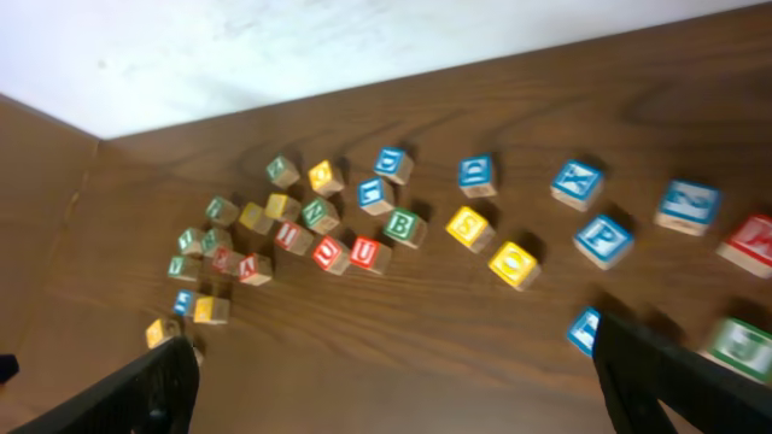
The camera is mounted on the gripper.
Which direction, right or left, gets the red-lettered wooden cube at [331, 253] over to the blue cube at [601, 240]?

Right.

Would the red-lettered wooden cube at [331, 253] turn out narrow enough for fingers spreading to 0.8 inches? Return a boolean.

False

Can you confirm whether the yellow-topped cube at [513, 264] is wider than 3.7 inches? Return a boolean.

False

